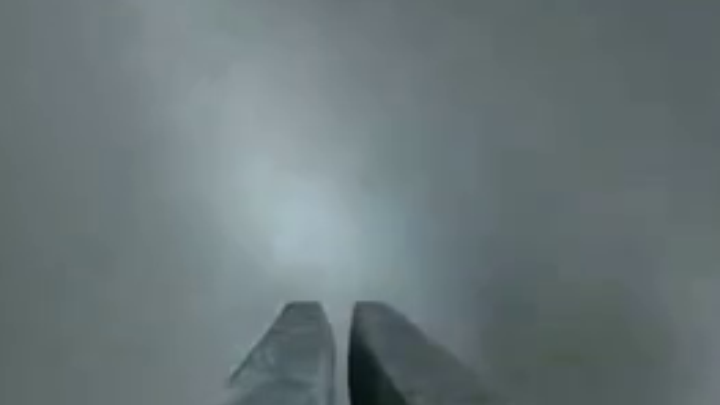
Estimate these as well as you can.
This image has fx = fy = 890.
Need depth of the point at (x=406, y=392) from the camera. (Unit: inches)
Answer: 3.2 in.
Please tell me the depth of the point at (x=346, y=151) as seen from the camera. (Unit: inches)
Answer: 9.3 in.
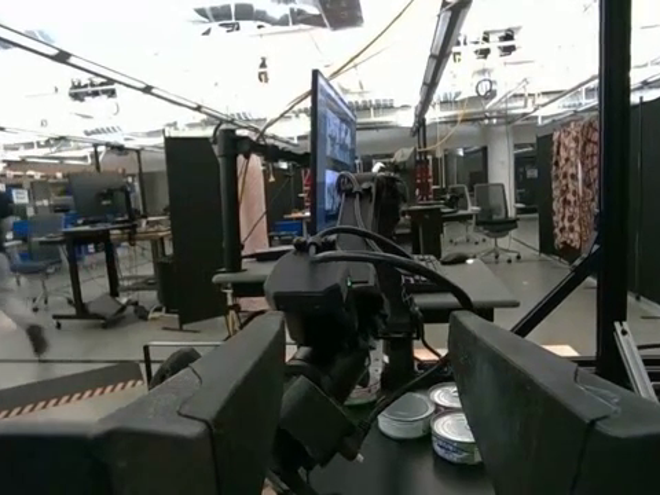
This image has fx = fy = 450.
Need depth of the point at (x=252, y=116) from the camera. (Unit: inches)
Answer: 202.9 in.
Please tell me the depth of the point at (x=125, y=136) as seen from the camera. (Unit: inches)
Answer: 210.6 in.
